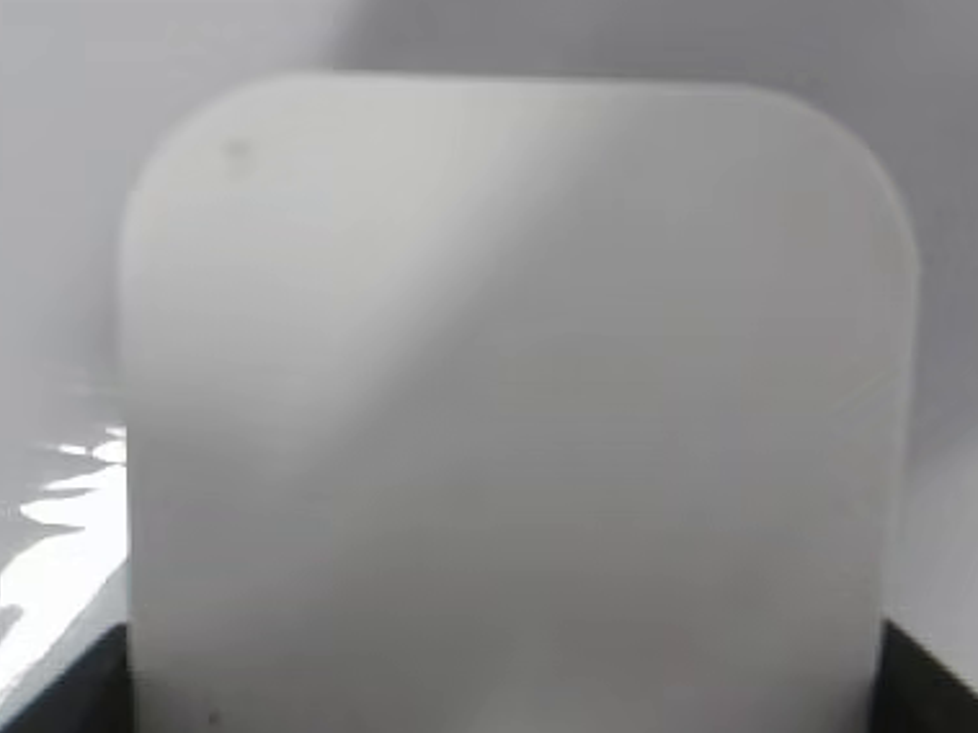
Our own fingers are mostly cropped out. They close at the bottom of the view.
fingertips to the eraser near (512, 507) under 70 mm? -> Yes.
